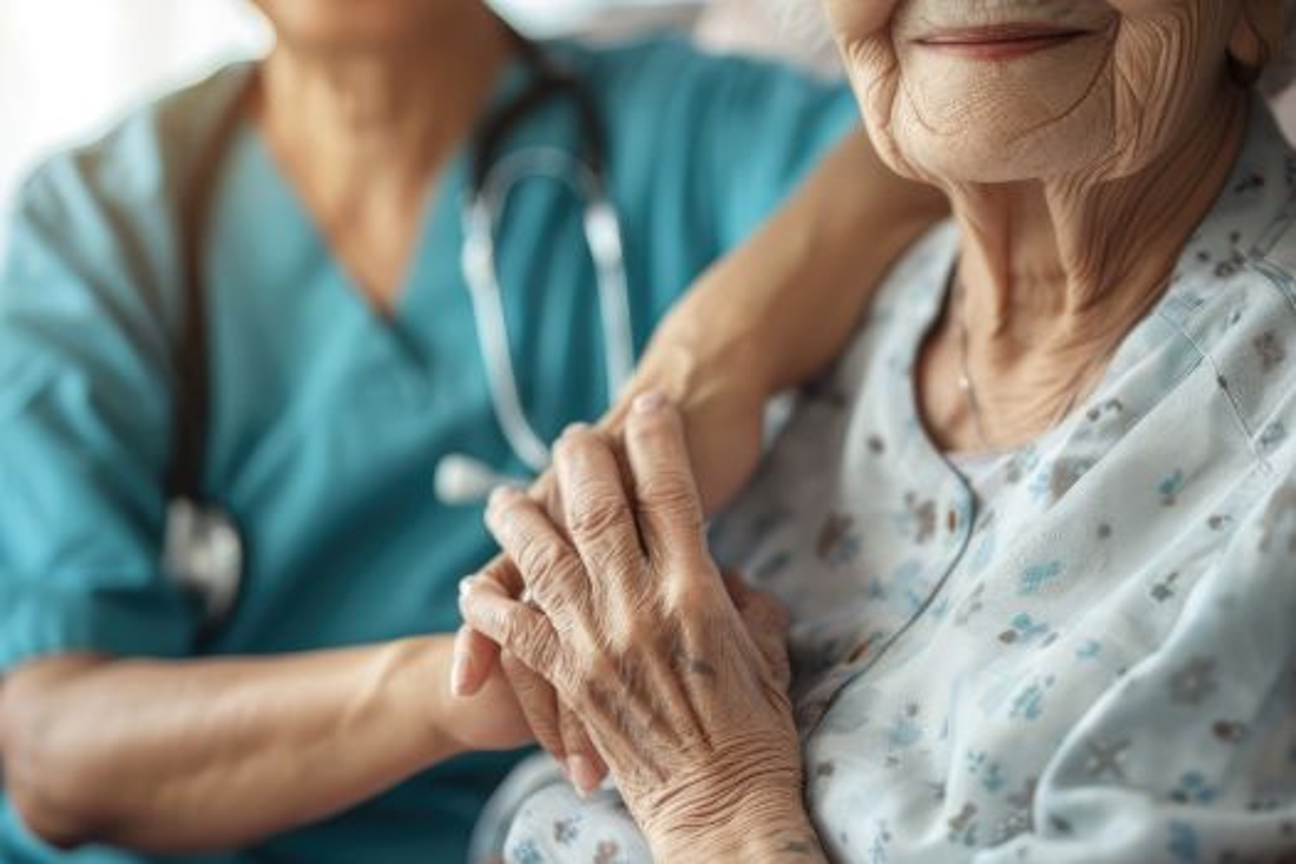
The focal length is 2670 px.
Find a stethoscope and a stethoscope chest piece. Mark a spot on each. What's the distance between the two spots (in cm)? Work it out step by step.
Stethoscope: pixel (490, 191), depth ≈ 124.1 cm
Stethoscope chest piece: pixel (203, 556), depth ≈ 120.7 cm
Gap across the image ≈ 21.1 cm
Depth gap = 124.1 - 120.7 = 3.4 cm
Straight-line distance = √(gap across the image² + depth gap²) = √(21.1² + 3.4²) = 21.4 cm
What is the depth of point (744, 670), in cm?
97.5
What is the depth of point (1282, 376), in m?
0.92
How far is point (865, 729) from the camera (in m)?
0.96
